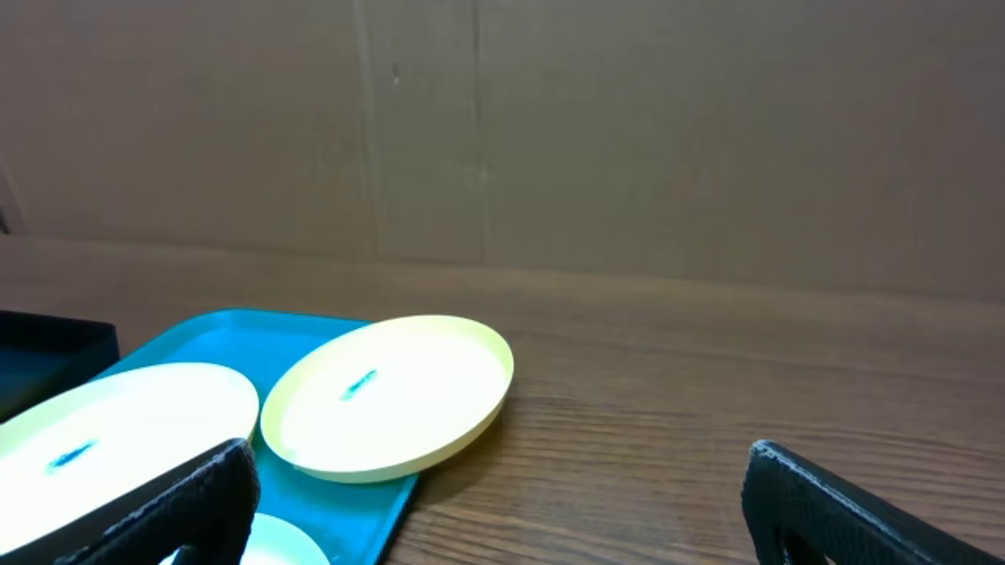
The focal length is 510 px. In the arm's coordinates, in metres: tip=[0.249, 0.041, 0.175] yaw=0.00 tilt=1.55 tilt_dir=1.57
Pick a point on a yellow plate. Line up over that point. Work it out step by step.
Yellow plate: at (388, 399)
Going straight down, the gripper lands: below the picture
Error right in the picture: about -0.091 m
Error up in the picture: about 0.247 m
Picture right, in the arm's axes = (cos(yaw), sin(yaw)) = (cos(0.00), sin(0.00)) = (1.000, 0.000)
Picture up, in the arm's axes = (-sin(yaw), cos(yaw)) = (0.000, 1.000)
Move = error right * picture right + error up * picture up = -0.091 * (1.000, 0.000) + 0.247 * (0.000, 1.000) = (-0.091, 0.247) m
Target = tip + move = (0.249, 0.041) + (-0.091, 0.247) = (0.158, 0.288) m
Distance to move = sqrt((-0.091)^2 + 0.247^2) = 0.263 m
Lined up already (within 0.02 m)? 0.263 >= 0.02, so no
